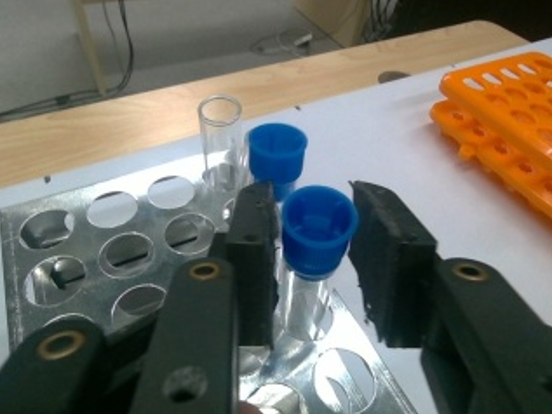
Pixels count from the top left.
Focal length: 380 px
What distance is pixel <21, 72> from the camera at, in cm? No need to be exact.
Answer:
152
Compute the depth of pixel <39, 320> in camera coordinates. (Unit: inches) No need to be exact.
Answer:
5
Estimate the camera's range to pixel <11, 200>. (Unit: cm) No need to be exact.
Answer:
24
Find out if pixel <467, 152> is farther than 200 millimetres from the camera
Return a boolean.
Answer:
True
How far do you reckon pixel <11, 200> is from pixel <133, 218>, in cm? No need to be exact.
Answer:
15
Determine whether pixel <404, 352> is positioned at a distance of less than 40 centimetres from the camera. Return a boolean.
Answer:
True
